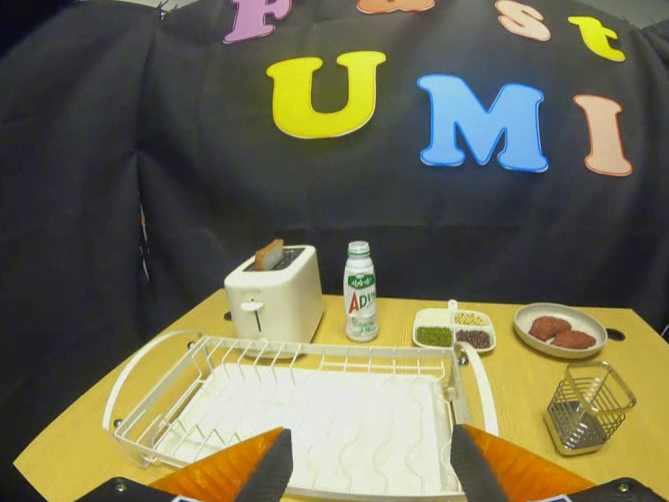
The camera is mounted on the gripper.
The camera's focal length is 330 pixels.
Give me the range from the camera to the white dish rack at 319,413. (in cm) It's roughly 36.7 centimeters from the lens.
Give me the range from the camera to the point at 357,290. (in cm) It's roughly 53.4 centimeters from the lens.
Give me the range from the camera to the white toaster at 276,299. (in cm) It's roughly 47.7 centimeters from the lens.
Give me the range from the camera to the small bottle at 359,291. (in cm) It's roughly 53.4 centimeters from the lens.
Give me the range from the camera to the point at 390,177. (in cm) It's roughly 80.0 centimeters from the lens.
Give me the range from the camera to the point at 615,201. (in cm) It's roughly 68.1 centimeters from the lens.
